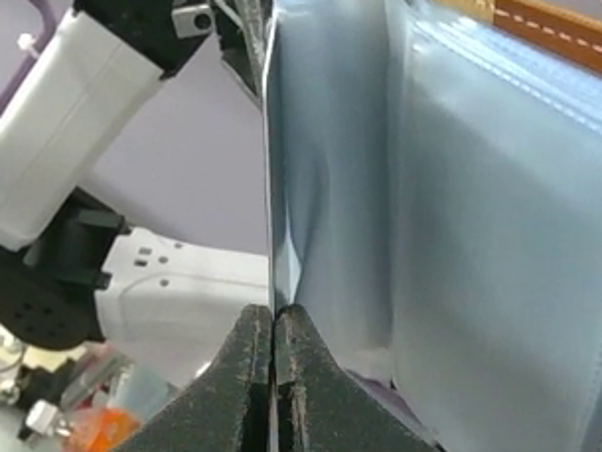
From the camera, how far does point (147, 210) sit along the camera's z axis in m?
0.806

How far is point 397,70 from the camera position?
14.9cm

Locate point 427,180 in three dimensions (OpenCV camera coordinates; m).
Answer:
(0.024, -0.009, 0.151)

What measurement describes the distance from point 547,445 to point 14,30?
66.5 centimetres

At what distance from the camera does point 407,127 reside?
0.496 feet

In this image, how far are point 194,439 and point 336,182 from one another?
0.285 feet

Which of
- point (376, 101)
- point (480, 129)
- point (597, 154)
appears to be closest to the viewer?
point (597, 154)

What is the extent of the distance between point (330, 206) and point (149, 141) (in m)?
0.618

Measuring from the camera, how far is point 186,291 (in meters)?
0.493

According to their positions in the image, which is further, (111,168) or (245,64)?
(111,168)

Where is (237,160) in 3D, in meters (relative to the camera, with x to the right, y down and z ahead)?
(-0.063, -0.064, 0.769)

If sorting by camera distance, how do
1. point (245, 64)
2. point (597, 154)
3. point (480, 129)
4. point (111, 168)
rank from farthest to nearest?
point (111, 168)
point (245, 64)
point (480, 129)
point (597, 154)

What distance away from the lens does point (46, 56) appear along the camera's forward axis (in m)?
0.382

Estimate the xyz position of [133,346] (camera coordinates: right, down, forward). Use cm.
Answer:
(-11.3, 8.1, 51.7)

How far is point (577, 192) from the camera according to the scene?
11.7 centimetres

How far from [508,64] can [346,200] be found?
5.0 cm

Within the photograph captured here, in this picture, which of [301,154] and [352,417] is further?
[301,154]

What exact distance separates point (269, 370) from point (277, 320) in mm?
26

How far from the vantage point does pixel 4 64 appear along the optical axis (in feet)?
2.335

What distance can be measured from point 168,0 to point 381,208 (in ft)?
0.687

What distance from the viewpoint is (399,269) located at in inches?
6.88

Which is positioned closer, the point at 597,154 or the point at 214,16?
the point at 597,154

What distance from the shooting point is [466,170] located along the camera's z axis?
140 mm
